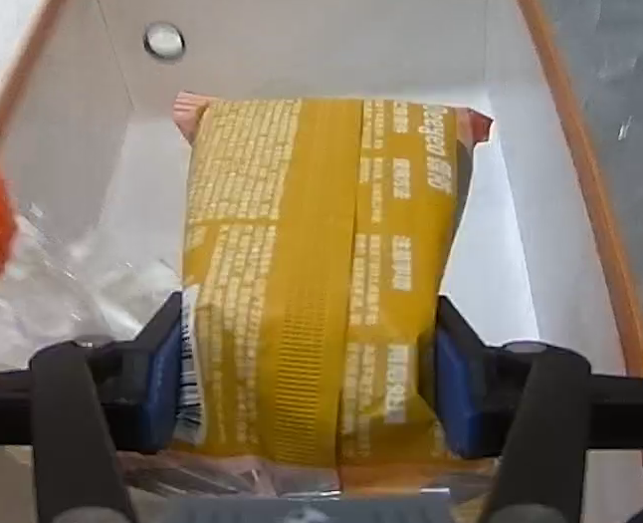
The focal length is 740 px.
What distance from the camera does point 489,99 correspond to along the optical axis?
0.398 meters

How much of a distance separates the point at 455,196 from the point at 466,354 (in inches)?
1.65

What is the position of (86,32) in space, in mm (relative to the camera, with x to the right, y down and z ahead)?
(-116, -109, 341)

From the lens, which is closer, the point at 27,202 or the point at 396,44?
the point at 27,202

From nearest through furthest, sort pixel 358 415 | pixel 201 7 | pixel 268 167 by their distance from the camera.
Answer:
pixel 358 415 < pixel 268 167 < pixel 201 7

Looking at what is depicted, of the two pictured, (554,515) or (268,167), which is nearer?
(554,515)

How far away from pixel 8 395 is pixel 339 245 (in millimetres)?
60

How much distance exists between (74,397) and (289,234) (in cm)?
5.4

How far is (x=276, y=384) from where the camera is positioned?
11.7 cm

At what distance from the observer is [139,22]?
1.203 ft

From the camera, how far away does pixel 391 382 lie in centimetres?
11.5

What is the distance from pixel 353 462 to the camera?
118 millimetres

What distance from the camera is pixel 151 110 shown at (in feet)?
1.366

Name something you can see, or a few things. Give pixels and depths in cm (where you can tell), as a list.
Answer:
- crinkled clear plastic bag (86, 280)
- yellow snack packet (324, 250): 12.4 cm

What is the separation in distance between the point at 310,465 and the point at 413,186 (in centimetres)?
5.3

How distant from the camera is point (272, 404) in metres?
0.117

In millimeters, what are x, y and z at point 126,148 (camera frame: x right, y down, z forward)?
(-108, -61, 403)

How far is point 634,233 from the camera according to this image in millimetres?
849
